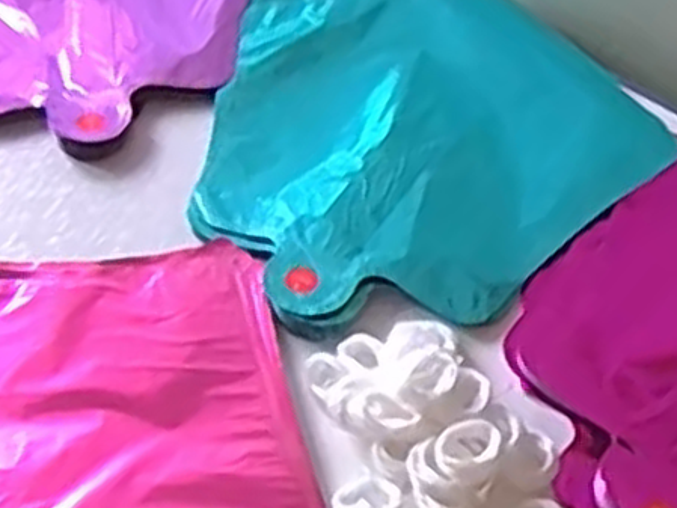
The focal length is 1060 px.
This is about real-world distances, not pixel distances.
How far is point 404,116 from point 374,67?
0.155 feet

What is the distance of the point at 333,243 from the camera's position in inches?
20.16

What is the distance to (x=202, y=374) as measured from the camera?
0.469 metres

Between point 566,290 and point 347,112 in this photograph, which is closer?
point 566,290

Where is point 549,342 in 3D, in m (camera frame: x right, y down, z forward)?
(0.095, 0.041, 0.485)

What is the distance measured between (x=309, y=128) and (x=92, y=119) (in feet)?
0.387

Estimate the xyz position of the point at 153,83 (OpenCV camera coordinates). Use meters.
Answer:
(-0.103, -0.094, 0.586)

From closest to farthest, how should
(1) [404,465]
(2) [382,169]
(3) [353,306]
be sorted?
(1) [404,465] < (3) [353,306] < (2) [382,169]

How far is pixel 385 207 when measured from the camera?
0.530 metres

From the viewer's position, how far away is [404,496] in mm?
438

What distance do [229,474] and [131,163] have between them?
0.643 feet

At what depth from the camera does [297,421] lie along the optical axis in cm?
45.5

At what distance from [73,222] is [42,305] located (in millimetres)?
61

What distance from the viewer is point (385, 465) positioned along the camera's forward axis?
44.3cm

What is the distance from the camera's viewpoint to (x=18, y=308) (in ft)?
1.616

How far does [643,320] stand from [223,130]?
0.236 meters

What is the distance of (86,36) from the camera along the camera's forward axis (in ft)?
2.012

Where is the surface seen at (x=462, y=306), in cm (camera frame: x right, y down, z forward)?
(5.7, 2.5, 49.6)

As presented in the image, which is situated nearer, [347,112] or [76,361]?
[76,361]

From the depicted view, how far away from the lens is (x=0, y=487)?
1.422 feet

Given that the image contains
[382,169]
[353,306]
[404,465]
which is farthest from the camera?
[382,169]

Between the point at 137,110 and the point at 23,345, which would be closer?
the point at 23,345

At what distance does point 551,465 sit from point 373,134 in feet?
0.683
